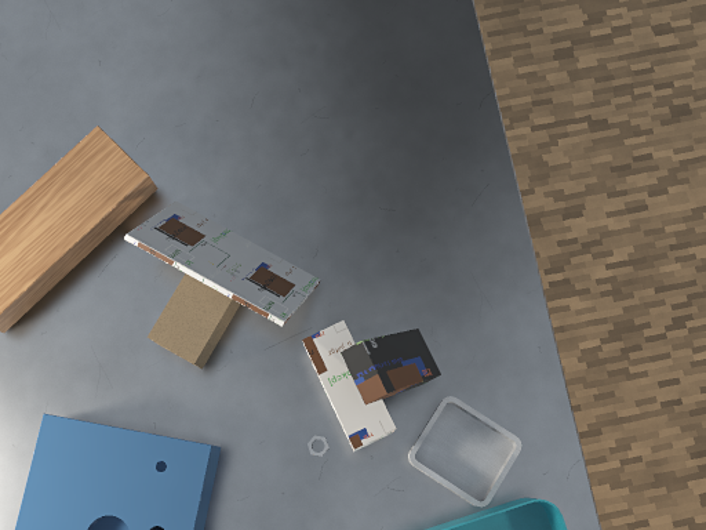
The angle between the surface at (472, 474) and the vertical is 90°.
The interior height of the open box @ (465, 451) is 1.7 centimetres.
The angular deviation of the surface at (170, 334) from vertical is 90°.
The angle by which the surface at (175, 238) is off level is 52°.
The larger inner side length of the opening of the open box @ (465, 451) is 6.7 centimetres.
